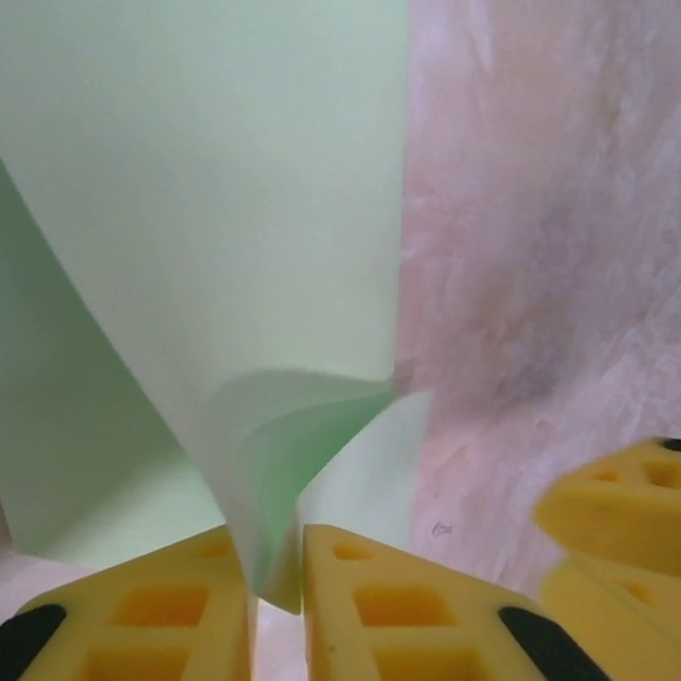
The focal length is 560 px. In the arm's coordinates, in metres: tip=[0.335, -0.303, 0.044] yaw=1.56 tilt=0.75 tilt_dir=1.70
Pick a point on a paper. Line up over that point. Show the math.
Paper: pixel (187, 213)
Where the gripper would land: (196, 484)
Offset right in the picture ≈ 0.002 m
Offset up in the picture ≈ 0.053 m
Picture right, in the arm's axes = (cos(yaw), sin(yaw)) = (cos(1.56), sin(1.56)) = (0.011, 1.000)
Picture up, in the arm's axes = (-sin(yaw), cos(yaw)) = (-1.000, 0.011)
Move = offset right × picture right + offset up × picture up = 0.002 × (0.011, 1.000) + 0.053 × (-1.000, 0.011) = (-0.053, 0.003) m
Goal = tip + move = (0.335, -0.303) + (-0.053, 0.003) = (0.282, -0.300) m
Length of the move = √((-0.053)² + 0.003²) = 0.053 m
Lined up to begin with (within 0.02 m)? 0.053 ≥ 0.02, so no
